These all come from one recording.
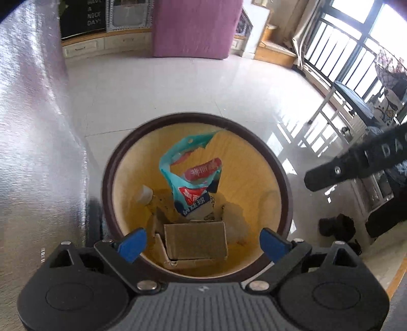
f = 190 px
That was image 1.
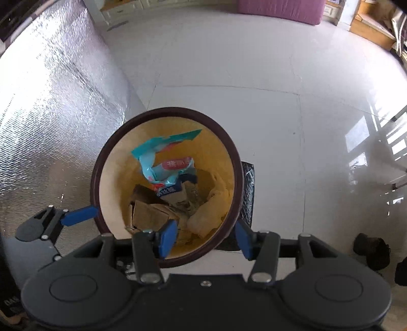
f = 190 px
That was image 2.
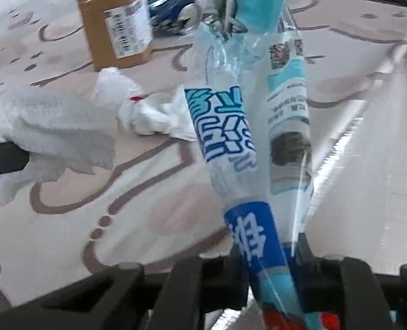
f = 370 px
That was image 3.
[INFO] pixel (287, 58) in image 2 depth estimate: 93.2 cm
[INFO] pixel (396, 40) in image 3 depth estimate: 45.0 cm
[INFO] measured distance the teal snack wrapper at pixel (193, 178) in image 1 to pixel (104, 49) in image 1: 185.0 cm
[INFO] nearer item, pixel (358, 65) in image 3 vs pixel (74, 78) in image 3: pixel (358, 65) in image 3
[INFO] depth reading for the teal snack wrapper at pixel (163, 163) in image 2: 31.6 cm
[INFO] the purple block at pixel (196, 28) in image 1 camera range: 118.2 cm
